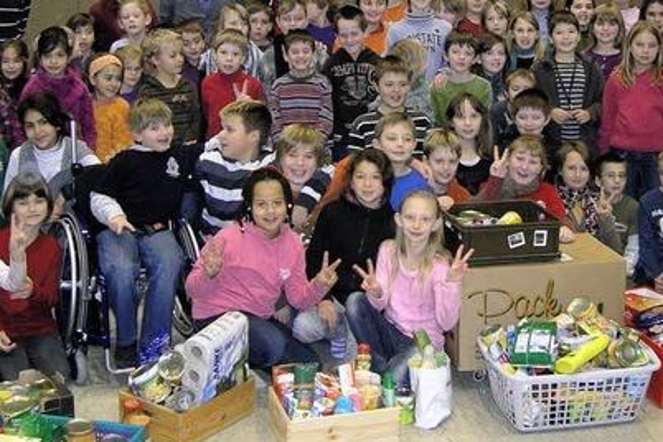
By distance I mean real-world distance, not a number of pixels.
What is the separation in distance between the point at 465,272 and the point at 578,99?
1973mm

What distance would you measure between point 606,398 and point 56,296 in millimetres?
2125

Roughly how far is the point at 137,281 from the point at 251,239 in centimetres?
55

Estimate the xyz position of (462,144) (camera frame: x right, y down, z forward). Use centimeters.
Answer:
(63, -37, 534)

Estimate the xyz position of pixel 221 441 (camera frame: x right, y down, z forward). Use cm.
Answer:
(-39, 78, 396)

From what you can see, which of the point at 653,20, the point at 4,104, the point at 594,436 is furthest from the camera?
the point at 653,20

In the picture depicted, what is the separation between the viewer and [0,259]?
14.3 ft

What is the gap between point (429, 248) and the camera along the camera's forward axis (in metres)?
4.35

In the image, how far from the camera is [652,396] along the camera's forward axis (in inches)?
171

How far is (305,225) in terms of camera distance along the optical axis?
15.7 ft

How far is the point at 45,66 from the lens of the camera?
17.2ft

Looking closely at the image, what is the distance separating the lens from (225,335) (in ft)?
13.1

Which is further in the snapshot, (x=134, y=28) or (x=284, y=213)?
(x=134, y=28)

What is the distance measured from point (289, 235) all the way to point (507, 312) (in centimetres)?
91

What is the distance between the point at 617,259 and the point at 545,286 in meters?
0.33

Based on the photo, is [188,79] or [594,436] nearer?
[594,436]

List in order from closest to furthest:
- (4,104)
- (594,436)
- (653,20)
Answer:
1. (594,436)
2. (4,104)
3. (653,20)

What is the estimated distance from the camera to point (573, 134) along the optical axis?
5912 millimetres

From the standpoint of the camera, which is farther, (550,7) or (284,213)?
(550,7)

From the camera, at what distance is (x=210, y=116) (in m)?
5.58

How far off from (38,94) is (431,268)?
1873mm

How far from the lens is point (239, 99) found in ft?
17.0

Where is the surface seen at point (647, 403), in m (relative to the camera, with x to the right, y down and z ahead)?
(1.21, 0.70, 4.33)
